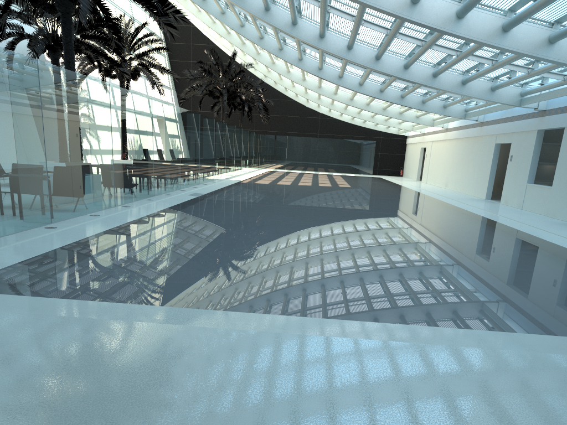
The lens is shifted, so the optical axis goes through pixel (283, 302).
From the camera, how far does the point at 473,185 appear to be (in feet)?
72.8

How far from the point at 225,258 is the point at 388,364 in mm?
3873

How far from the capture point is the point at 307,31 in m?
15.3

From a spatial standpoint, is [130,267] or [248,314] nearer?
[248,314]

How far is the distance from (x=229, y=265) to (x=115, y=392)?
3723mm

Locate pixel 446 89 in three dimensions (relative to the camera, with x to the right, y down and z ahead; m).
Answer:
(5.24, -6.86, 15.58)

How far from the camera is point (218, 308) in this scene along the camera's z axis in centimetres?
473

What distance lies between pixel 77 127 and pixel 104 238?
115 inches

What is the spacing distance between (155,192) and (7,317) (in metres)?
10.6

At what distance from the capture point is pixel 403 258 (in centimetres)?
761

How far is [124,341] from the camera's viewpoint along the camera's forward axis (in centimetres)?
371

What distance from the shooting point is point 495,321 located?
4831mm

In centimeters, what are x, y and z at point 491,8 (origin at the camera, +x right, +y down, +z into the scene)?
(419, -592, 970)

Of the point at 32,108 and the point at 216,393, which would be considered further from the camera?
the point at 32,108

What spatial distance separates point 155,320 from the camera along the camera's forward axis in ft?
14.0

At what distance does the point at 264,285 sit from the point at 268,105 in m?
37.2

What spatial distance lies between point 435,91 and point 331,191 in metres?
5.45

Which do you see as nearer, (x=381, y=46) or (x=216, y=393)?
(x=216, y=393)

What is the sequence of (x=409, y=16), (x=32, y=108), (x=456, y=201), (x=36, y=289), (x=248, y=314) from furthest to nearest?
(x=456, y=201) > (x=409, y=16) > (x=32, y=108) > (x=36, y=289) > (x=248, y=314)

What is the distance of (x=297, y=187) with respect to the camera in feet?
70.0

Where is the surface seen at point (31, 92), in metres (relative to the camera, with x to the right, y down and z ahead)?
(-4.01, -3.34, 7.69)

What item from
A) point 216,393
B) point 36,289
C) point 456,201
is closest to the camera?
point 216,393

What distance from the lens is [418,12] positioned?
31.8ft
